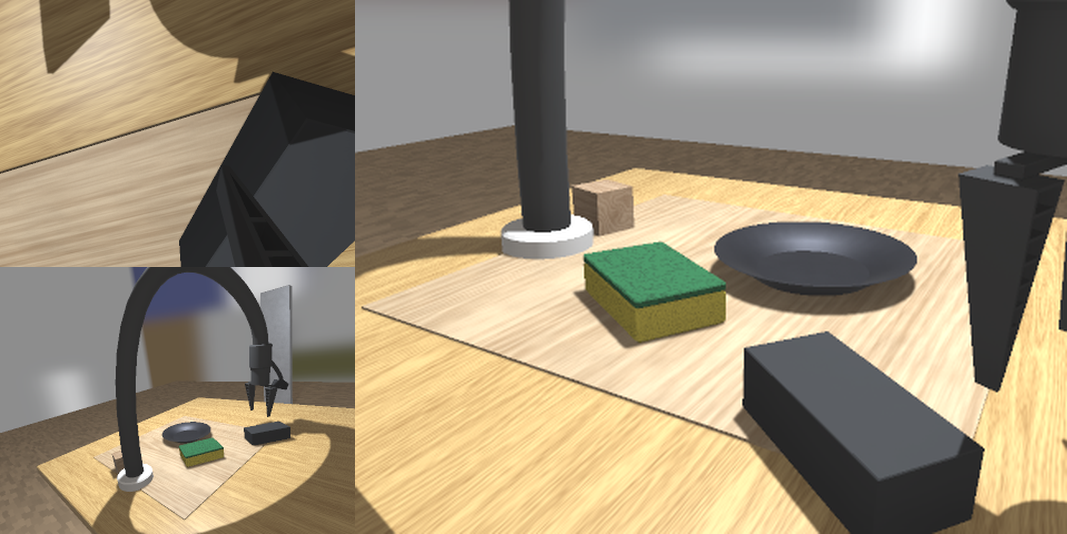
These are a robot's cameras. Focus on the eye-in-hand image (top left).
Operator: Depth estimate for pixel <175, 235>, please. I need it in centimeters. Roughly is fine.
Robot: 20 centimeters.
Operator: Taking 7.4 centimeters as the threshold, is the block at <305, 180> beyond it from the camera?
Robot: Yes.
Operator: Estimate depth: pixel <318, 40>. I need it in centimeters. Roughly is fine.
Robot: 14 centimeters.
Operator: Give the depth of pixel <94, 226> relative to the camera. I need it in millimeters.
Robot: 196 millimeters.
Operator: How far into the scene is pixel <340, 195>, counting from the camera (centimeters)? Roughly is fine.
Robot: 13 centimeters.
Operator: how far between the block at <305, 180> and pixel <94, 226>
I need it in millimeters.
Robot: 128 millimeters.
